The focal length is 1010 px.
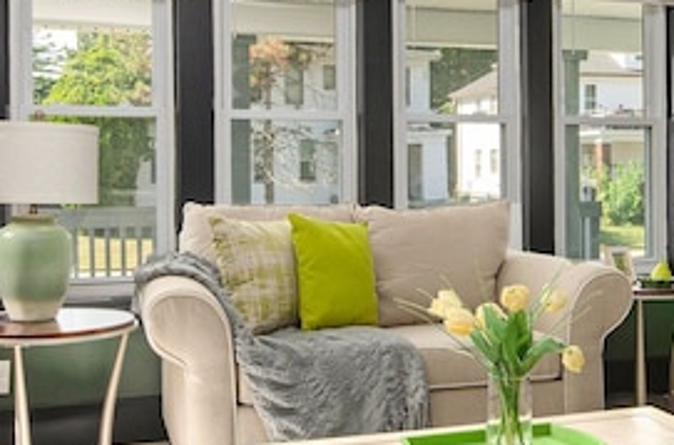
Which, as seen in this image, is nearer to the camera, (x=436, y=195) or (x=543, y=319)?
(x=543, y=319)

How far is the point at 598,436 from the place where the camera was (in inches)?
103

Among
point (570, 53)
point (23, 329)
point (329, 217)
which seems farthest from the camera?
point (570, 53)

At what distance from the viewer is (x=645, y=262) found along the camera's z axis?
16.3 feet

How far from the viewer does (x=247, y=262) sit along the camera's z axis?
3.63m

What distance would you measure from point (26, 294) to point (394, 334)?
48.3 inches

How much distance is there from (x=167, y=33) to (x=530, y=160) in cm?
174

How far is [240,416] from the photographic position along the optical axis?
10.6ft

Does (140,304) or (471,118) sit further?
(471,118)

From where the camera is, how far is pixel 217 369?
3.17 meters

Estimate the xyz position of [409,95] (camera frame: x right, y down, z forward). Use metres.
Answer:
(0.33, -0.58, 4.53)

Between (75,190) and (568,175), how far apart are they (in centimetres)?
246

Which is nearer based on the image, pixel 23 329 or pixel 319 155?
pixel 23 329

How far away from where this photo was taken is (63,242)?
3.31m

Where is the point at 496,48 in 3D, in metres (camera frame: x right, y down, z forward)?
(0.75, -0.82, 4.65)

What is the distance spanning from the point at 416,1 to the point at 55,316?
7.00 feet

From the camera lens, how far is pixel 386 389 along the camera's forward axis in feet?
11.0

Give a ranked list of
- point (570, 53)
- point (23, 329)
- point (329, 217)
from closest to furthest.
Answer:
point (23, 329)
point (329, 217)
point (570, 53)

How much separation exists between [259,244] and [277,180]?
76cm

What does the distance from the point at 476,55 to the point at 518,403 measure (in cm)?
260

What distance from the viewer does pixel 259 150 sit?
14.3ft

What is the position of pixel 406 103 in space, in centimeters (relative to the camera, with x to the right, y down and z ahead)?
(32, -54, 452)

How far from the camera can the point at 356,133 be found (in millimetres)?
4441
